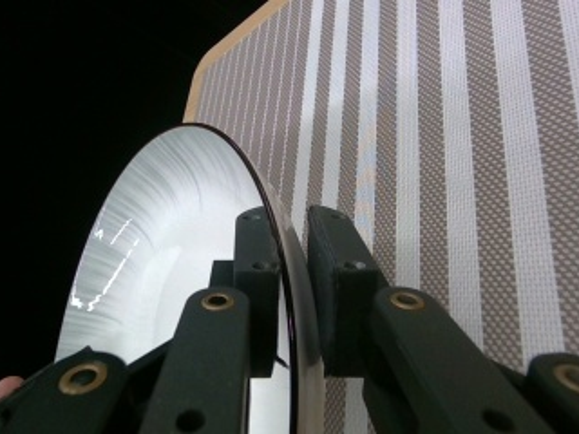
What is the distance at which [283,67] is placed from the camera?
0.288 meters

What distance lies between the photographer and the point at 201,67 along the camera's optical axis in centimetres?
40.6

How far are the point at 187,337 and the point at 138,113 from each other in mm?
1018

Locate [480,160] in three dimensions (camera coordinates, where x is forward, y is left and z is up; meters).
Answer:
(0.161, -0.075, 0.022)

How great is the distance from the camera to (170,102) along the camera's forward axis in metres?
1.026

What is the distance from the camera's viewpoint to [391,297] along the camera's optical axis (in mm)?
75

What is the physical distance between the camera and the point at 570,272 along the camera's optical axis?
0.129 metres

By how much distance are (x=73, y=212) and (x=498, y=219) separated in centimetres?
95.2

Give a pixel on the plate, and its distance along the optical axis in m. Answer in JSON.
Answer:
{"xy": [174, 279], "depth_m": 0.191}

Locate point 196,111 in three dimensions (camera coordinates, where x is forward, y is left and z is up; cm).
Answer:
(38.0, 9.2, 10.4)

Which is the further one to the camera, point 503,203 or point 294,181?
point 294,181

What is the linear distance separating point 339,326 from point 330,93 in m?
0.188

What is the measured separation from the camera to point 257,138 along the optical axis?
28.3 cm

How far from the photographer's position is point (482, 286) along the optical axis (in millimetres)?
146

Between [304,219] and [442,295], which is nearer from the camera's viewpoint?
[442,295]

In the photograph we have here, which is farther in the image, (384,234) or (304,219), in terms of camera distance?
(304,219)

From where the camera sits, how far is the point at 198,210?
18.5 cm

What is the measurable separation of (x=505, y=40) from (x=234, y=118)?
20.1 cm
